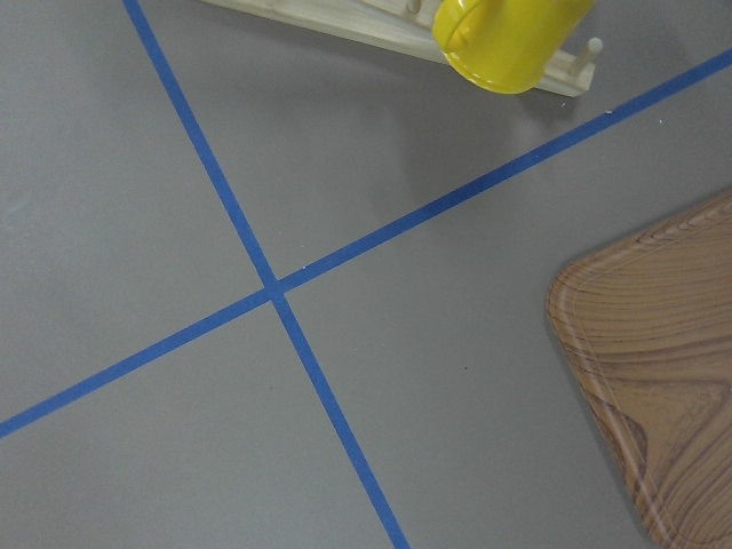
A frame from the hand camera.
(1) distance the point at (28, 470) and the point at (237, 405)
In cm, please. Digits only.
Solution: 16.8
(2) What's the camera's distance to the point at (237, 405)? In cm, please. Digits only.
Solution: 38.3
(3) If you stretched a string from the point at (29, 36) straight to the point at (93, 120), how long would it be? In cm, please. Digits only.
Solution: 8.1
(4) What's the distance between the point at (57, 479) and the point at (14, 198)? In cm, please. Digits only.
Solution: 21.1
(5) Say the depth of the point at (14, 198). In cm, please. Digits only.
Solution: 39.1
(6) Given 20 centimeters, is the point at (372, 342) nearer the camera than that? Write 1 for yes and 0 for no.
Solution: 0
